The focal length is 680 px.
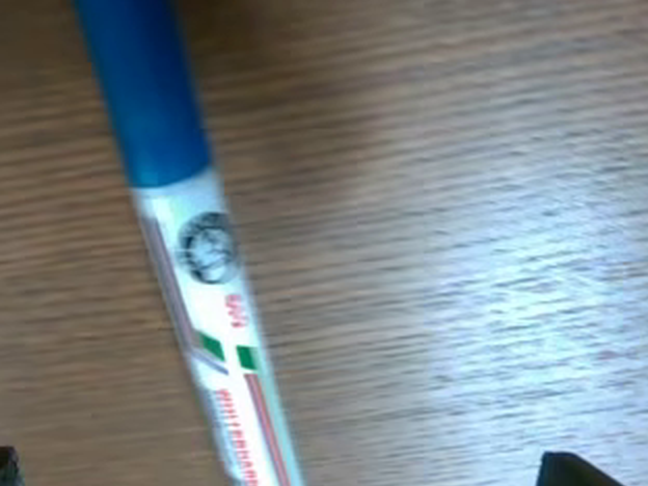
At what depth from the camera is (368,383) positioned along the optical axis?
151 millimetres

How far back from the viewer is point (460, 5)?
118mm

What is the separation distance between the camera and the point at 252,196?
0.13 meters

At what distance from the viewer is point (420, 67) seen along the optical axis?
0.12 metres

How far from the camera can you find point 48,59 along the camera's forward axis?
0.12 meters

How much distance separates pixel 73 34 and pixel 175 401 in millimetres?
80

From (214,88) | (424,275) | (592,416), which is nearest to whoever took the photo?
(214,88)

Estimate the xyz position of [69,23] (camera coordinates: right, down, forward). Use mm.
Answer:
(-44, -38, 113)

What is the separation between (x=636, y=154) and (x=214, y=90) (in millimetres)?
82

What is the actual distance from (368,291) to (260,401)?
0.03 m

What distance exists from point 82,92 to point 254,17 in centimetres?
3.4

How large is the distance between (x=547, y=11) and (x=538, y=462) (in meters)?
0.10

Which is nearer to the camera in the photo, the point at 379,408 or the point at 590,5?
the point at 590,5

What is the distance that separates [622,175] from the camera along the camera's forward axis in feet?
0.44

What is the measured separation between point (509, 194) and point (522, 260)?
0.050 feet

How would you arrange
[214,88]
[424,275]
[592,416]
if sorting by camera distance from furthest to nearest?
[592,416]
[424,275]
[214,88]

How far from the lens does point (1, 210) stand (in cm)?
12.6

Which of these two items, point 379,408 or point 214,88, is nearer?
point 214,88

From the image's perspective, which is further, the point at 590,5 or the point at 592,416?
the point at 592,416

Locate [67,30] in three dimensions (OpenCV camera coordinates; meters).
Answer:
(-0.044, -0.037, 0.113)

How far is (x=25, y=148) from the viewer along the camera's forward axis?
12.1cm

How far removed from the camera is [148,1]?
4.06 inches

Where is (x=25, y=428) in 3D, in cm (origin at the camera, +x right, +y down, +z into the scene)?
(-6.7, 4.2, 14.8)
